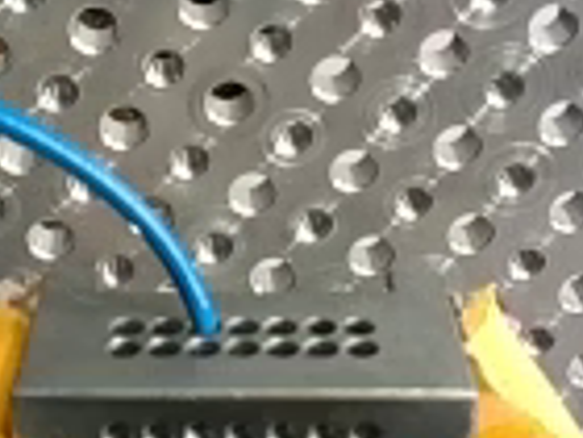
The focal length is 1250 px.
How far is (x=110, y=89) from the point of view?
225 millimetres

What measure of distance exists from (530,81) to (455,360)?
128 mm

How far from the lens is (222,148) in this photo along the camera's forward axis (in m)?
0.234

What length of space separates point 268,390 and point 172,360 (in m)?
0.010

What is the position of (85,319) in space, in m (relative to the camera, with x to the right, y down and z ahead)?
(-0.020, 0.010, 0.122)

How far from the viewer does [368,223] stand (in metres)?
0.246

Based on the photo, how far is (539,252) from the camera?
0.254 meters

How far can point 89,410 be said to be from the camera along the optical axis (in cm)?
11.2

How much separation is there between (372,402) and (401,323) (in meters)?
0.012

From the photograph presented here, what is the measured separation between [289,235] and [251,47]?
41 mm

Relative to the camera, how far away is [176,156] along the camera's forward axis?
0.778ft

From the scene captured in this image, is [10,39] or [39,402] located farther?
[10,39]

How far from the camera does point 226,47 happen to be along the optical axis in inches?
8.80

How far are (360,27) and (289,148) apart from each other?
1.08 inches

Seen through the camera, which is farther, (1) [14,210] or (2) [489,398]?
(1) [14,210]

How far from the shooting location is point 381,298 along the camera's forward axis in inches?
4.90

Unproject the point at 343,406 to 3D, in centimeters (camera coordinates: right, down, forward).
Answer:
(0.5, 1.6, 11.1)

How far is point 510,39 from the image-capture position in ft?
0.751

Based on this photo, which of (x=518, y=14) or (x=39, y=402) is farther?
(x=518, y=14)

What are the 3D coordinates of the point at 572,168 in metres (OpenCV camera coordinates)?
(0.054, -0.010, 0.245)

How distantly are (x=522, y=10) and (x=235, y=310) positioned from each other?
12.3 cm
